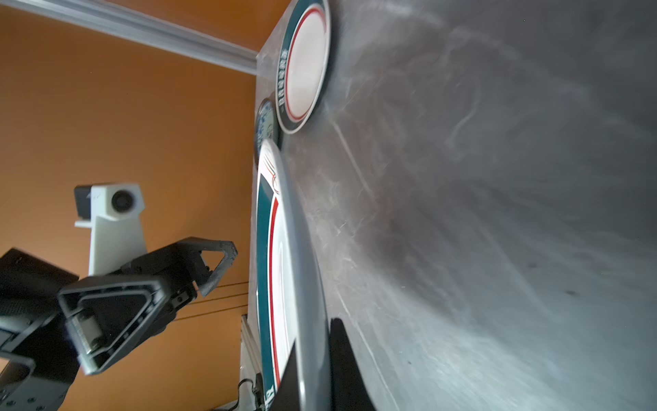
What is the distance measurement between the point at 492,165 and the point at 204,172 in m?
0.65

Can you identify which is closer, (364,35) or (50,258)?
(364,35)

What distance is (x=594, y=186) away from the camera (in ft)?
0.34

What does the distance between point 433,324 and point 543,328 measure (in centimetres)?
6.5

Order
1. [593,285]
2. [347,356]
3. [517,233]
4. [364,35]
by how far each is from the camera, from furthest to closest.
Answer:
[364,35] → [517,233] → [593,285] → [347,356]

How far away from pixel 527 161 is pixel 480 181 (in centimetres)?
2.5

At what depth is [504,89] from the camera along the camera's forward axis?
13.4cm

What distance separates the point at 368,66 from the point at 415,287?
201 millimetres

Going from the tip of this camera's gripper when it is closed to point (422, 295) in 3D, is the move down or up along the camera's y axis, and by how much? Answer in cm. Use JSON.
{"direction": "down", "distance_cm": 1.9}

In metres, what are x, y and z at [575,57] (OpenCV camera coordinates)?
(0.121, -0.063, 0.110)

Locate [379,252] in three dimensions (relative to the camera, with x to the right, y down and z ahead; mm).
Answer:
(55, 47, 219)

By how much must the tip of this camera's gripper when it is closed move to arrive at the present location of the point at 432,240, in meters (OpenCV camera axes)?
(0.084, -0.021, 0.077)

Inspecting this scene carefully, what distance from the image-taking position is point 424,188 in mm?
177

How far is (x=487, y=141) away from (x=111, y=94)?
28.50 inches

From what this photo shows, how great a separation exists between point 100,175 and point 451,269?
70.8cm

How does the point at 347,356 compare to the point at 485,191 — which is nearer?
the point at 347,356

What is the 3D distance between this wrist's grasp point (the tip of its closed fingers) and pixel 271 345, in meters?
0.12

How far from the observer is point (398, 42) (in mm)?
202

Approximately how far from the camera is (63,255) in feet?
1.68

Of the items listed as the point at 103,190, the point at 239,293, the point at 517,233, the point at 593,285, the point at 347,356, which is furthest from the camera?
the point at 239,293

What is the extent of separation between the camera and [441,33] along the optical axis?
0.17 metres

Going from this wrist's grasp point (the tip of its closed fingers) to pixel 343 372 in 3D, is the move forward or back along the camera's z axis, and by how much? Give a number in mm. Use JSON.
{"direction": "back", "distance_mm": 29}

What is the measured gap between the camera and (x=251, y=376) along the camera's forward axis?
24.54 inches

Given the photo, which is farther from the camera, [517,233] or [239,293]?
[239,293]

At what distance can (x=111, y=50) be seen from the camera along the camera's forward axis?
52.2 cm

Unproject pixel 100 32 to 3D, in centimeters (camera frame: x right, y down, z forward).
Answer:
(-48.8, -34.6, 51.1)

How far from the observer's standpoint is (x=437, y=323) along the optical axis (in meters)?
0.17
